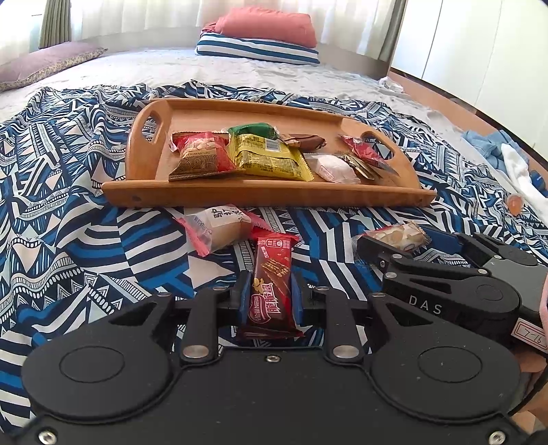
<question>how far is it the point at (339, 42) to the wafer bar seen at (271, 288)
Answer in a sentence.</question>
<answer>The point at (339, 42) and the wafer bar seen at (271, 288) sit about 179.0 cm from each other.</answer>
<question>How far away from the viewer does the red-and-gold nut bag seen at (200, 156) sit? Answer in a sentence.</question>
<answer>The distance between the lens and the red-and-gold nut bag seen at (200, 156) is 20.7 cm.</answer>
<question>Which is nearest the camera out of the point at (380, 300) and the white pouch seen at (332, 168)? Answer in a sentence.</question>
<answer>Looking at the point at (380, 300) and the white pouch seen at (332, 168), what sits nearer the lens is the point at (380, 300).</answer>
<question>Please give distance of the white pouch seen at (332, 168) from the green wrapper seen at (253, 130). Answer in a sentence.</question>
<answer>The segment joining the white pouch seen at (332, 168) and the green wrapper seen at (253, 130) has a length of 10.3 cm.</answer>
<question>Which is at a greater distance from the camera, the brown sweet seen at (307, 141) or the wafer bar seen at (271, 288)? Answer in a sentence.</question>
<answer>Of the brown sweet seen at (307, 141) and the wafer bar seen at (271, 288), the one sitting further away is the brown sweet.</answer>
<question>In terms of distance from the camera, by what margin does the wooden tray seen at (267, 197) exceed the blue-and-white patterned cloth seen at (68, 240)? Answer in a sentence.</question>
<answer>Depth-wise, the wooden tray seen at (267, 197) exceeds the blue-and-white patterned cloth seen at (68, 240) by 8.5 cm.</answer>
<question>what depth is the green wrapper seen at (253, 130) at
Answer in a sentence.</question>
<answer>The camera sees the green wrapper seen at (253, 130) at a depth of 29.3 cm.</answer>
<question>How far back from the lens is the yellow pack seen at (271, 157)? Answer in a sentence.</question>
<answer>The image puts the yellow pack seen at (271, 157) at a depth of 26.4 cm.</answer>
